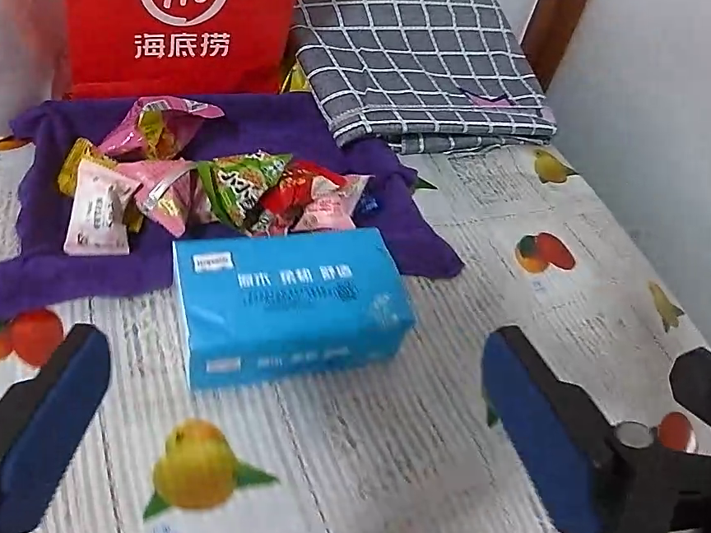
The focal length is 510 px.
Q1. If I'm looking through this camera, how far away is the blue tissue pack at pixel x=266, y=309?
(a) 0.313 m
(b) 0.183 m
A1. a

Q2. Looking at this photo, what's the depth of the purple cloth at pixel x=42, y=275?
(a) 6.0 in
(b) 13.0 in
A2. b

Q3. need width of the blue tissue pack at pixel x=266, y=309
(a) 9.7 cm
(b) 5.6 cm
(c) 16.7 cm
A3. a

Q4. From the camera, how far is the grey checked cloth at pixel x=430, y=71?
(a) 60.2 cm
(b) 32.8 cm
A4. a

